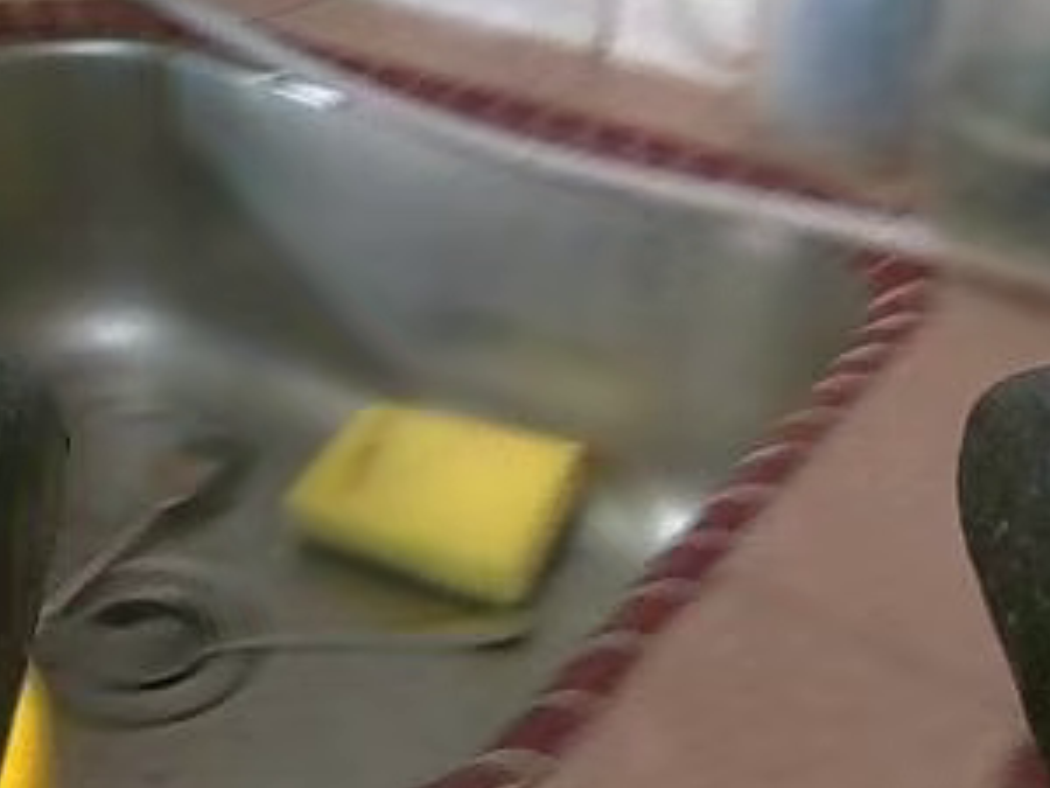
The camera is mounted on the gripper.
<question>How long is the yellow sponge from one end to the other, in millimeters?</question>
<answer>101 mm</answer>
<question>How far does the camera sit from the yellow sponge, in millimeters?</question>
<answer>527 mm</answer>
